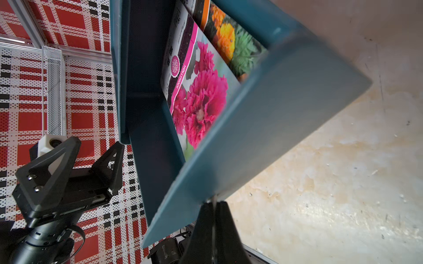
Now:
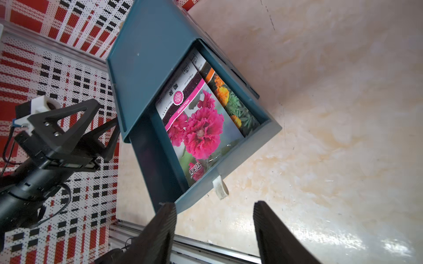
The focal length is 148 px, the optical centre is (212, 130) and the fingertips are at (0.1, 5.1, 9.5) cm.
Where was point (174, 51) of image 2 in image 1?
out of view
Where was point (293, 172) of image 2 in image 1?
[409, 170]
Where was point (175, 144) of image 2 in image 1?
[179, 132]
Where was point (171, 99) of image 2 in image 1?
[169, 71]
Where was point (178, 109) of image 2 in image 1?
[176, 82]
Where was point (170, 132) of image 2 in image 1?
[174, 116]
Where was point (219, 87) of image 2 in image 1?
[219, 27]
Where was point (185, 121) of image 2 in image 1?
[184, 98]
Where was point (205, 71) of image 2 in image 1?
[199, 9]
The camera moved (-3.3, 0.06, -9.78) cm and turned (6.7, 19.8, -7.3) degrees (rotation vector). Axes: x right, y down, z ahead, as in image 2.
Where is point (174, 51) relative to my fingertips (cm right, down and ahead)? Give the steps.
In image 1: out of view, so can't triangulate
Depth by eye ≈ 18.8 cm
Right of the camera ≈ -4.8 cm
Down from the camera ≈ -9.3 cm
From the fingertips = (right, down, depth) - fingertips = (-4.8, -9.3, 18.8) - (0.1, 5.1, 9.5) = (-4.9, -14.4, 9.3) cm
If I closed now, would that point be between the fingertips? no
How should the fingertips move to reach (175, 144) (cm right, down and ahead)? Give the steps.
In image 1: (179, 132)
Lens distortion: small
With the camera's turn undone = (179, 132) rotated by (-6.7, -19.8, 7.3) degrees = (117, 143)
Parallax in x = 117 - 175 = -58 px
Pixels from centre = 117 - 212 = -95 px
Depth = (focal length * move right - pixels from centre * move ahead) / parallax = (148 * (-3.3) - (-95) * (-9.78)) / (-58) = (-488.4 - 929.1) / (-58) = -1417.5 / (-58) = 24.4 cm
Right of the camera = (x - centre x) * depth / focal length = (175 - 212) * 24.4 / 148 = -6.1 cm
Down from the camera = (y - centre y) * depth / focal length = (144 - 130) * 24.4 / 148 = 2.3 cm
From the fingertips = (right, down, depth) - fingertips = (-6.1, 2.3, 24.4) - (0.1, 5.1, 9.5) = (-6.2, -2.8, 14.9) cm
If I closed now, would that point be between the fingertips? no
